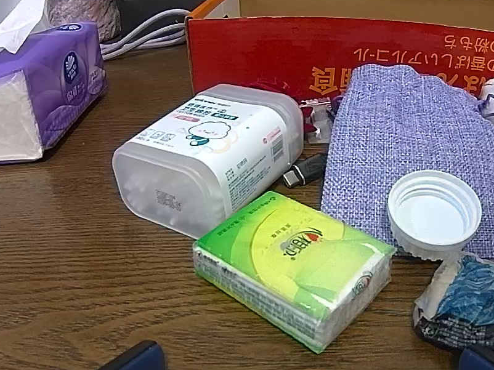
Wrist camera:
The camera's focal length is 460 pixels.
Edge to edge, the green tissue pack spans 6 cm.
Ranking the white cap located at (433,211) and the green tissue pack by depth, the farther comes out as the white cap.
The range from the camera to the purple cloth pouch located at (400,122) is 25 cm.
